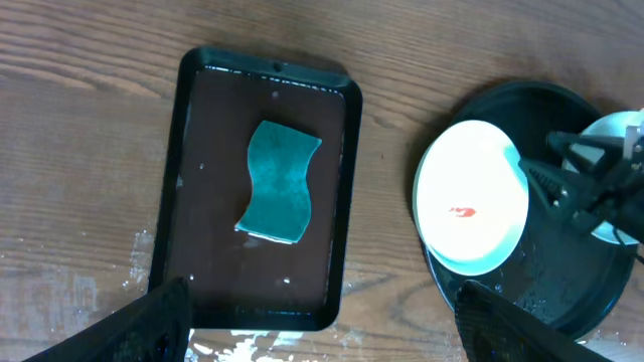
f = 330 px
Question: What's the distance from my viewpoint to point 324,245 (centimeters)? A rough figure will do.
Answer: 38 cm

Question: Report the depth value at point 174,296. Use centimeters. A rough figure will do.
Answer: 9 cm

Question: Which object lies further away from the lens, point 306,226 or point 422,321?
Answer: point 422,321

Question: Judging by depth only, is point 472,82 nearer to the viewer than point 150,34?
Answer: nope

